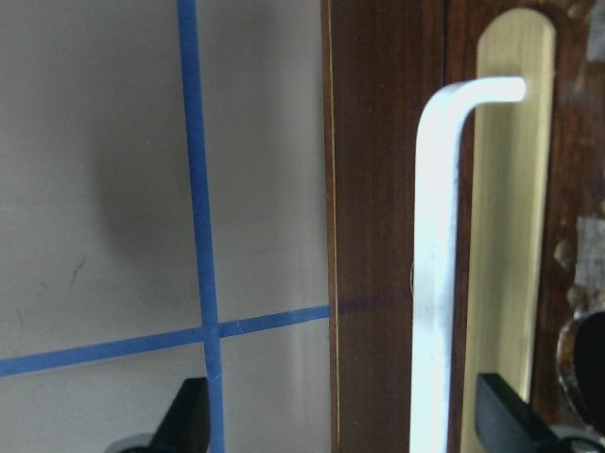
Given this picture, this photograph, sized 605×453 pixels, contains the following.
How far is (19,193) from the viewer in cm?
22.4

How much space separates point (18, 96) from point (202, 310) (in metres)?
0.151

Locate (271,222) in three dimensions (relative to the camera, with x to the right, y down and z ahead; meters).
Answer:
(-0.021, -0.004, 0.279)

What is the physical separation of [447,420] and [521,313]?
0.044 m

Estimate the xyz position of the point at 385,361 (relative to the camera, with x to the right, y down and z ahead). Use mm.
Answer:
(45, 75, 245)

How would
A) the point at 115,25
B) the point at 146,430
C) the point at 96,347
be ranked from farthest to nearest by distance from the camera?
the point at 146,430 > the point at 96,347 > the point at 115,25

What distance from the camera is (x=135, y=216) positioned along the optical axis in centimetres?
24.7

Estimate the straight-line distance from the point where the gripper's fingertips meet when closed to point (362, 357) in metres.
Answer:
0.112

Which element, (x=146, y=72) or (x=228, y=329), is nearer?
(x=146, y=72)

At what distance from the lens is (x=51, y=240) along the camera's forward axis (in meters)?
0.234

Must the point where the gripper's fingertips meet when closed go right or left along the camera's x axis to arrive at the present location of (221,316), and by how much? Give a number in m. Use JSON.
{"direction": "left", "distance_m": 0.065}

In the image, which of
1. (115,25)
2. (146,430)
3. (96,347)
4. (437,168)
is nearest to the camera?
(437,168)

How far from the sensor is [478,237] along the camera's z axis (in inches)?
6.25

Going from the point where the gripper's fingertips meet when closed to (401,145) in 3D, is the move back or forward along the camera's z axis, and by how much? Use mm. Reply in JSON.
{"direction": "forward", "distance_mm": 45}

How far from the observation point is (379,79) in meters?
0.214

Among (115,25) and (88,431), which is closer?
(115,25)

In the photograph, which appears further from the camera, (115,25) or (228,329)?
(228,329)

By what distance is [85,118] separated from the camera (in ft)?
0.753

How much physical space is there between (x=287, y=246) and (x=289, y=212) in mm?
23

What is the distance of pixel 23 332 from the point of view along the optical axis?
0.236m

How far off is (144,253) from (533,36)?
21.5cm

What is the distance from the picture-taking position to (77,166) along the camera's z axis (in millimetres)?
232

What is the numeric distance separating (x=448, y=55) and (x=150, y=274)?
0.636 ft

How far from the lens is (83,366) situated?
252mm

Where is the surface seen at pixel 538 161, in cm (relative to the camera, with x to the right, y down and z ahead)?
(7.1, -2.0, 13.3)

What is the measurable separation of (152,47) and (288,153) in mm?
96

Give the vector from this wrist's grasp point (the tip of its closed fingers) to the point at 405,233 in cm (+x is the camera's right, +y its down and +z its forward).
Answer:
(3.6, -5.5, 5.2)
